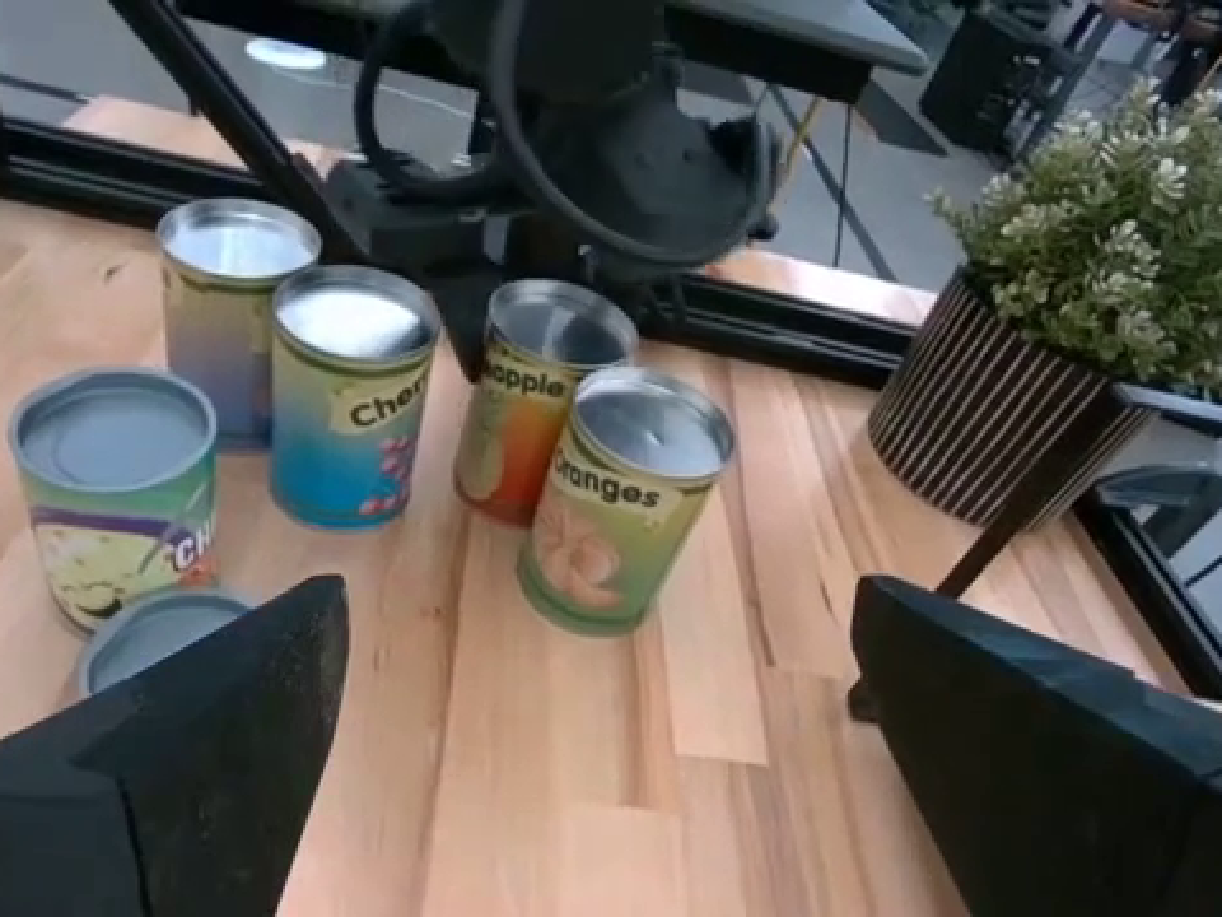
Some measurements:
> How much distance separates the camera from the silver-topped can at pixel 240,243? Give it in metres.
About 0.356 metres.
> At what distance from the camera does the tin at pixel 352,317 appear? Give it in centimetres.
About 33.8 centimetres.
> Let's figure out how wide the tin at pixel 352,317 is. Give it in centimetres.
About 6.2 centimetres.
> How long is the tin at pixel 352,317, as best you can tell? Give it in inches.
About 4.5 inches.
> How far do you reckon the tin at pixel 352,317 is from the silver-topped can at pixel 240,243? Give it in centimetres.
About 6.6 centimetres.
